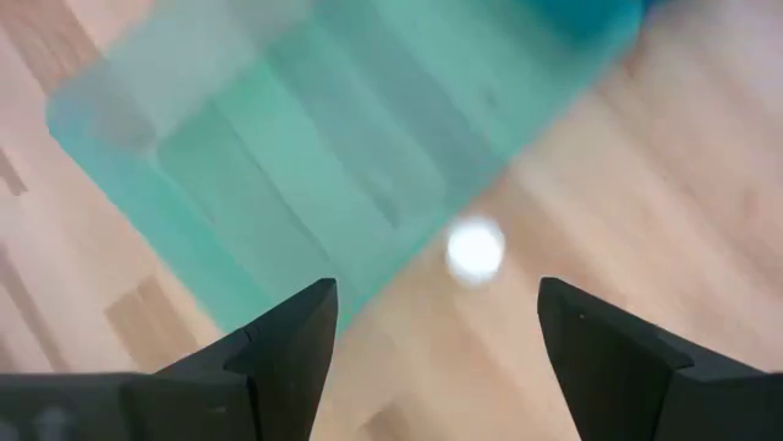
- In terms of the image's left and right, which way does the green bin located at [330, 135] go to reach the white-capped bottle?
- Right
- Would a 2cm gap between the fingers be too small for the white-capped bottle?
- Yes
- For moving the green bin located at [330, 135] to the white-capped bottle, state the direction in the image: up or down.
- Down
